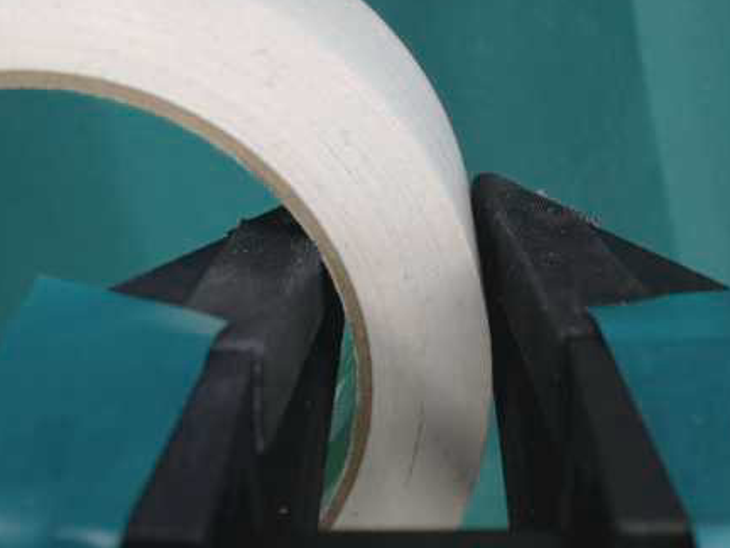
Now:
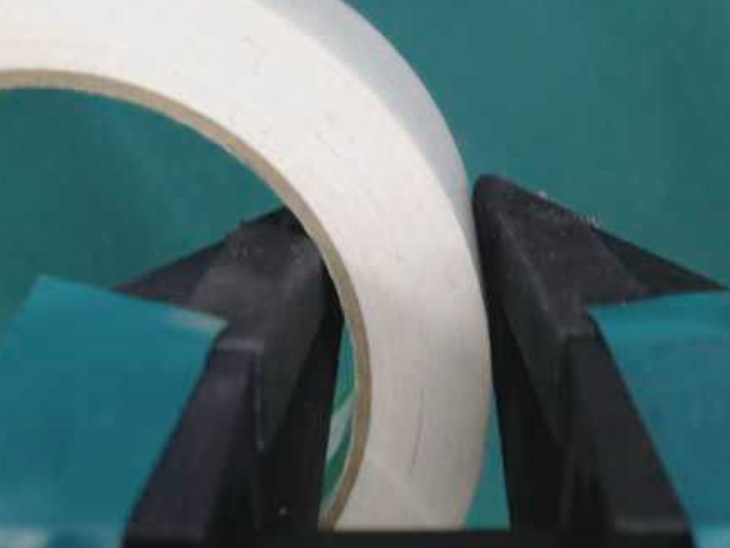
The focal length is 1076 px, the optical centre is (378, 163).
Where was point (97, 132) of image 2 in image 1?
out of view
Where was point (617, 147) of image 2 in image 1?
out of view
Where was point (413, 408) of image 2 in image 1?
moved
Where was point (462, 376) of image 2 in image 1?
moved
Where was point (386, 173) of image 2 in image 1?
moved
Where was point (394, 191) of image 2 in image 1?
moved
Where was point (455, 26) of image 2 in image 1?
out of view
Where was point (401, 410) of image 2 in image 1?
moved
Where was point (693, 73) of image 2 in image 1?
out of view
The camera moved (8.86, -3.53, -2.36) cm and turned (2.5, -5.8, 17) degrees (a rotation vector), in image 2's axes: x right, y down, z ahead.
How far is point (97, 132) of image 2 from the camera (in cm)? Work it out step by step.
In image 1: out of view, so can't triangulate
Depth by eye ≈ 32.7 cm
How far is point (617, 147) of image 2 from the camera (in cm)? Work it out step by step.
In image 1: out of view, so can't triangulate
Depth by eye ≈ 31.2 cm
